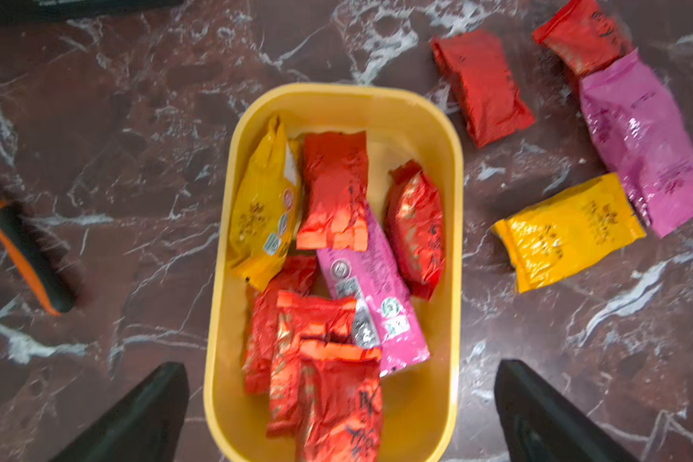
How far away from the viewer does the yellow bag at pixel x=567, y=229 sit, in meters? about 0.254 meters
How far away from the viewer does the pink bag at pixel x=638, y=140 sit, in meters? about 0.261 meters
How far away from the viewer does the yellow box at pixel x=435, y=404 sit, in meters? about 0.227 meters
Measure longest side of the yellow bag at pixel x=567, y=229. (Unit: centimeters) about 10.9 centimeters
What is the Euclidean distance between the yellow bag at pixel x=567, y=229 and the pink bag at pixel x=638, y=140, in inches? about 3.5 inches
